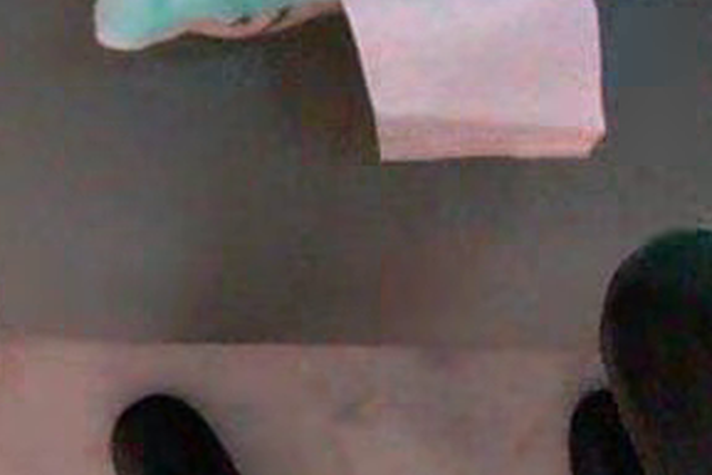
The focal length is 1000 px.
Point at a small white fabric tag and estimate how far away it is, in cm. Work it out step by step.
Location: (478, 43)
Endpoints: (369, 85), (598, 30)
Size in pixels = sqrt((598 - 369)**2 + (85 - 30)**2) = 236 px
True size ~ 4.2 cm
Depth = focal length * true size / size in pixels = 1000 * 4.2 / 236 = 17.8 cm
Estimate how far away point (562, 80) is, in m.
0.186
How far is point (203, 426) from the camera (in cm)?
66.7
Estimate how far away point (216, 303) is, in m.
0.258
